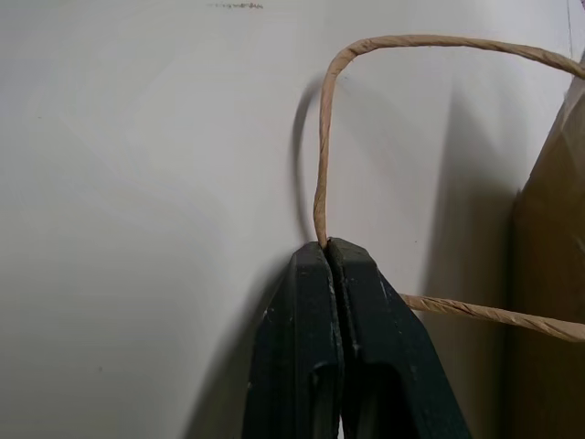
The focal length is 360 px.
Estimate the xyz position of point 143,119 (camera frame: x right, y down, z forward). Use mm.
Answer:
(-34, -23, 83)

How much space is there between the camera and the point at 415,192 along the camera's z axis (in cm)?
14.1

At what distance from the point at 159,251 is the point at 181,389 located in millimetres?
30

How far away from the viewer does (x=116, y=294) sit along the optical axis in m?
0.074

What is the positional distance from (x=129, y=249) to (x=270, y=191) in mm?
40

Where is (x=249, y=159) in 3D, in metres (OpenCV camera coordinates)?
(-0.010, -0.016, 0.098)

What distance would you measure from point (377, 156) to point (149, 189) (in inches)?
3.19

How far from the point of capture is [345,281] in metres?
0.072

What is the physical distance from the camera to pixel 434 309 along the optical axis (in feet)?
0.338

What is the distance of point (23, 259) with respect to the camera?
0.068m

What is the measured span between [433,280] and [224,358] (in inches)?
3.45

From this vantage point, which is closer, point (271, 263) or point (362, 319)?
point (362, 319)

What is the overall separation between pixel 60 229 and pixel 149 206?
0.058 feet

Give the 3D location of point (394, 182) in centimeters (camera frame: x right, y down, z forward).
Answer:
(3.9, -1.4, 13.3)

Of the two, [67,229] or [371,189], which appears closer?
[67,229]

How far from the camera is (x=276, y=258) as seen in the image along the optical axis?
0.320 feet

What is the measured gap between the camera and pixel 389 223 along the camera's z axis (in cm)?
12.6

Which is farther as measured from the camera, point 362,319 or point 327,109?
point 327,109

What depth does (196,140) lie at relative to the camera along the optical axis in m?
0.089

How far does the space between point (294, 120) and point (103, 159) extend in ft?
0.182

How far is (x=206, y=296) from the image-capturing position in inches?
3.28
